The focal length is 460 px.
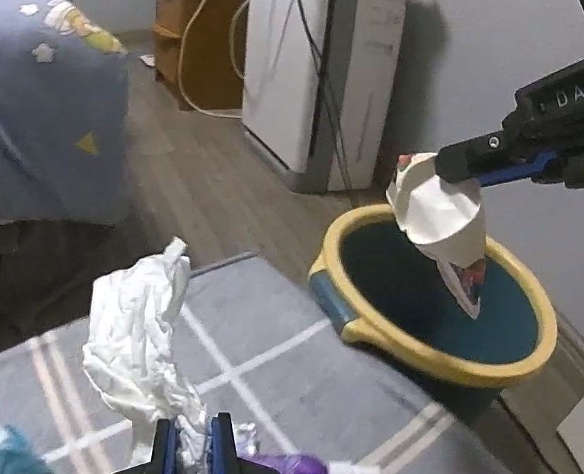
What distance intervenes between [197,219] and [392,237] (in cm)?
51.4

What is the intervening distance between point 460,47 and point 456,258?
2.874ft

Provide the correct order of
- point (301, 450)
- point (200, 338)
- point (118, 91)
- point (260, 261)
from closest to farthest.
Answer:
point (301, 450) → point (200, 338) → point (260, 261) → point (118, 91)

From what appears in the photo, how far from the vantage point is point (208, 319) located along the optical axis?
37.8 cm

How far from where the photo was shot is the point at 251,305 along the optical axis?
40.0cm

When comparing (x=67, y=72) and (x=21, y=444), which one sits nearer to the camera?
(x=21, y=444)

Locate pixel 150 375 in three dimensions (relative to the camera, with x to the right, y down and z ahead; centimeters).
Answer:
(-3.9, 3.9, 12.0)

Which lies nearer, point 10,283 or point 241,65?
point 10,283

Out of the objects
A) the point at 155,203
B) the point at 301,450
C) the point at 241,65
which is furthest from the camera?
the point at 241,65

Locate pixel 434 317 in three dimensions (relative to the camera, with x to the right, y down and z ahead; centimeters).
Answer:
(19.6, 10.0, 59.2)

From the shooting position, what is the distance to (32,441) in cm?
25.1

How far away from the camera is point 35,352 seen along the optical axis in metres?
0.312

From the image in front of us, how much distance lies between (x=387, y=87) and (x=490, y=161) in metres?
0.928

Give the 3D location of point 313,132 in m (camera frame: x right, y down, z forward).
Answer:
(0.056, -0.242, 1.040)

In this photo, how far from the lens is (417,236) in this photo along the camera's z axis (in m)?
0.227

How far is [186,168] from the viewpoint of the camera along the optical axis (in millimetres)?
1150

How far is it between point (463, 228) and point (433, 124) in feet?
2.990

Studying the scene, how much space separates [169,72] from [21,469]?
63.60 inches

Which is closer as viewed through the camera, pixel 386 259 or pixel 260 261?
pixel 260 261

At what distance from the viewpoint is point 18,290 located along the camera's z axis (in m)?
0.620

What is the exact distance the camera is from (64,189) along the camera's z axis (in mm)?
551

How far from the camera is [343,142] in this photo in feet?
3.566

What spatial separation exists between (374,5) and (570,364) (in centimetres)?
82.3
